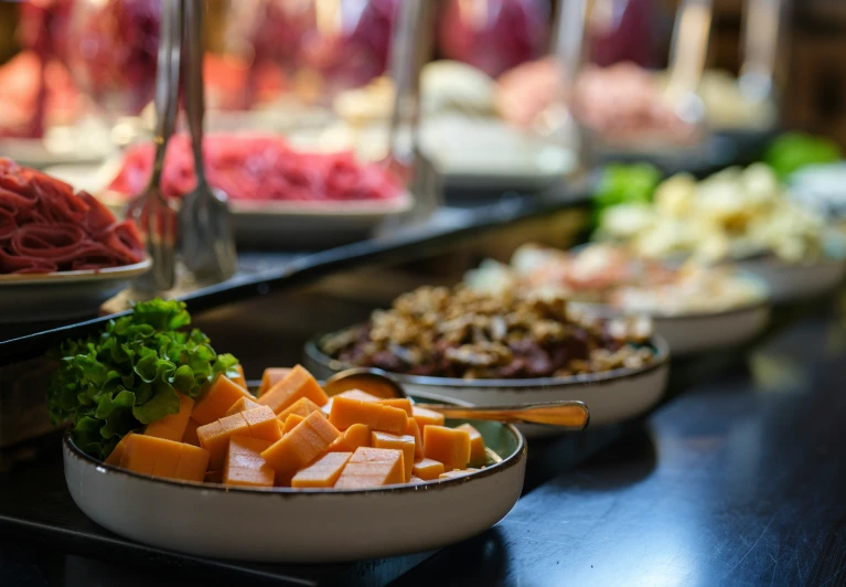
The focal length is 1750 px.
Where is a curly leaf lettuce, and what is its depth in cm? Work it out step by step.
Location: (131, 374)
Opposite edges: (52, 418), (204, 334)
Size in pixels = sqrt((204 - 52)^2 + (418 - 334)^2) = 174 px
Actual size: about 8.6 cm
Distance from the camera = focal length * actual size / size in pixels = 1750 * 8.6 / 174 = 86.5 cm
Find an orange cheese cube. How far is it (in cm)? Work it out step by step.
Location: (164, 458)
Opposite edges: (124, 451), (207, 465)
Size in pixels = sqrt((207 - 124)^2 + (465 - 451)^2) = 84 px
Actual size: about 4.0 cm
Distance from the camera = focal length * actual size / size in pixels = 1750 * 4.0 / 84 = 83.3 cm
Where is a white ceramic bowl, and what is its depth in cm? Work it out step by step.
Location: (299, 510)
Opposite edges: (87, 513), (514, 503)
Size in pixels = sqrt((514 - 87)^2 + (513 - 503)^2) = 427 px
Actual size: about 19.5 cm
Distance from the camera = focal length * actual size / size in pixels = 1750 * 19.5 / 427 = 79.9 cm
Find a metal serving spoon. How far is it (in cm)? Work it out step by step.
Location: (495, 414)
Opposite edges: (328, 379), (588, 420)
Size in pixels = sqrt((588 - 328)^2 + (420 - 379)^2) = 263 px
Actual size: about 14.2 cm
Distance from the camera = focal length * actual size / size in pixels = 1750 * 14.2 / 263 = 94.5 cm
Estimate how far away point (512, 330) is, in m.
1.155
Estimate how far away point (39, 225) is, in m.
0.930
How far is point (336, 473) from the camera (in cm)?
81.7
